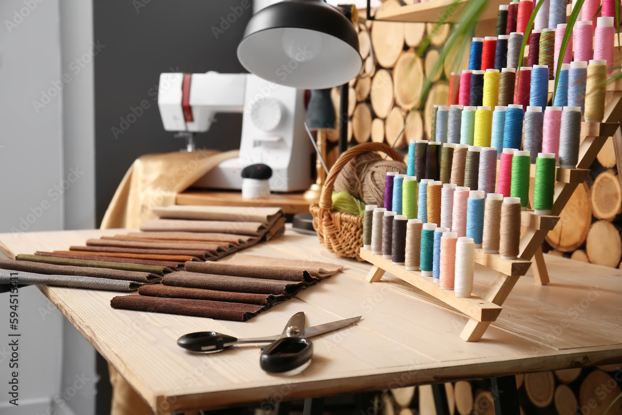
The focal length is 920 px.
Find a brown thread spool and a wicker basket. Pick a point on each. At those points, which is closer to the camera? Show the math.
Brown thread spool: at (595, 90), depth ≈ 96.6 cm
Wicker basket: at (343, 222), depth ≈ 134.8 cm
Depths: 96.6 < 134.8
Closer to the camera: brown thread spool
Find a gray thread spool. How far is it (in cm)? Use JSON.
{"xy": [570, 137], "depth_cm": 99.0}
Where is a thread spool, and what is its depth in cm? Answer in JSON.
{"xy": [510, 228], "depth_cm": 98.1}
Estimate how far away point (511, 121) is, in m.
1.032
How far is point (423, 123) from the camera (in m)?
1.748
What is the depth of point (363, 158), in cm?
138.3
